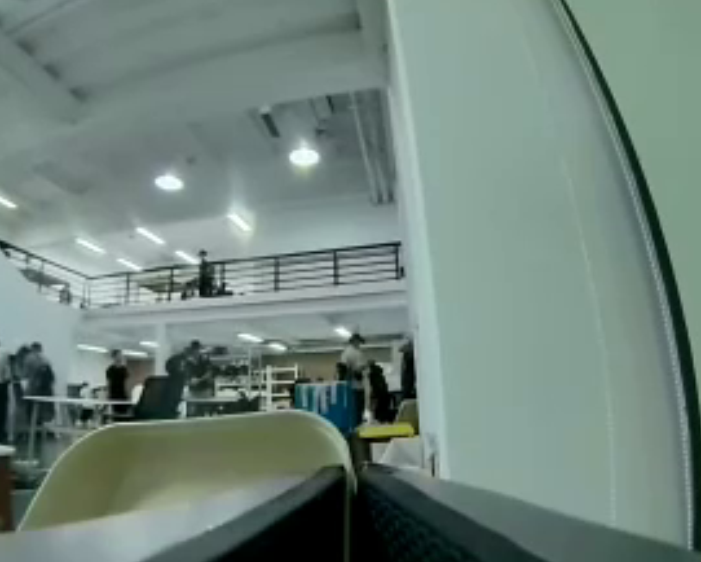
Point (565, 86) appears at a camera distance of 15.4 inches.
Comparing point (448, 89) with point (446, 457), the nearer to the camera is point (446, 457).
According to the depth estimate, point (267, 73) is 75.6 inches from the camera.
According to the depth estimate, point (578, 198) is 14.0 inches from the camera.
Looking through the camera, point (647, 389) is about 11.8 inches away.
